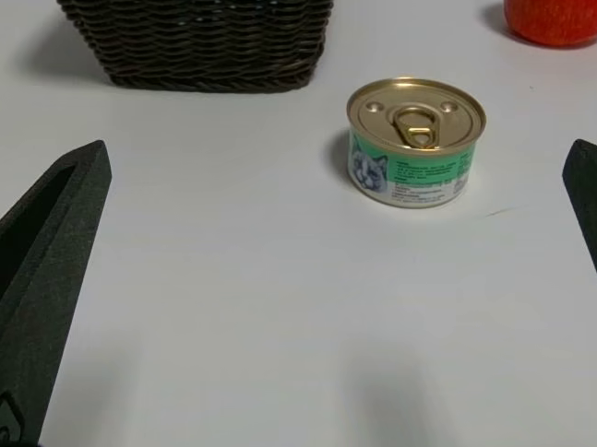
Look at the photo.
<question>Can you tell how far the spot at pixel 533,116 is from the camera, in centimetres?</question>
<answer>~37.6 cm.</answer>
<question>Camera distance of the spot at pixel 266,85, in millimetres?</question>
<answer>~394 mm.</answer>
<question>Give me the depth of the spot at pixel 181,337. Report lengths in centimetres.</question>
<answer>~24.8 cm.</answer>
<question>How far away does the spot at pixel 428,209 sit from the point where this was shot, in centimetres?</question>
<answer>~30.8 cm.</answer>
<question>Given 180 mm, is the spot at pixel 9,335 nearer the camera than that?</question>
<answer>Yes.</answer>
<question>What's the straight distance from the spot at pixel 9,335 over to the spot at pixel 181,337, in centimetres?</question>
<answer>~16.8 cm.</answer>
